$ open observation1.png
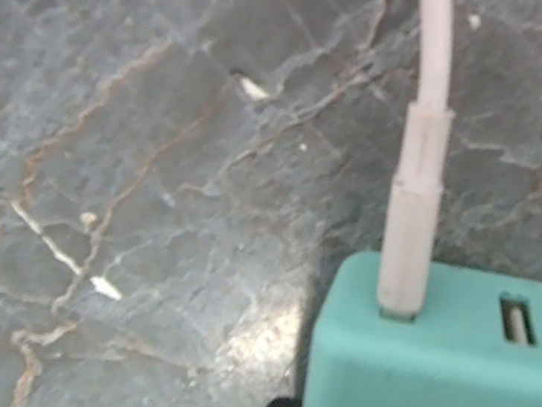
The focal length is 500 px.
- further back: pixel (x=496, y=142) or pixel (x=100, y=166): Pixel (x=100, y=166).
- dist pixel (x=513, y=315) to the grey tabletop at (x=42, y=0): 8.9 centimetres.
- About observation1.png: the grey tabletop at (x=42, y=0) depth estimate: 9.2 centimetres.
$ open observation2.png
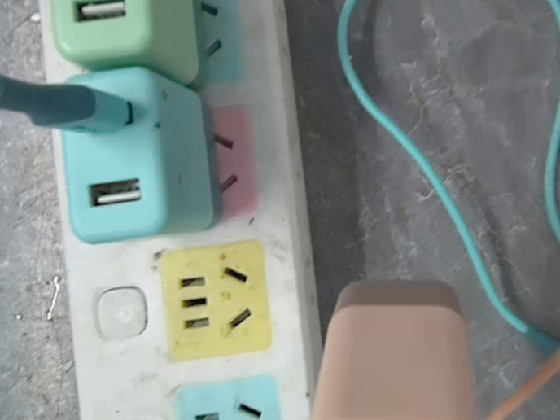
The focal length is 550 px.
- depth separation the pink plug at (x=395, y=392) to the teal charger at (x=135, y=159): 6.3 centimetres.
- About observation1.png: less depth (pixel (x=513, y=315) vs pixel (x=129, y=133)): Pixel (x=513, y=315).
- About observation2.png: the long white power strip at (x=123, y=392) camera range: 19.7 centimetres.
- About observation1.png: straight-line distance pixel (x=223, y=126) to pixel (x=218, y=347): 4.2 centimetres.
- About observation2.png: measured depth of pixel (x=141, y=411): 19.6 centimetres.
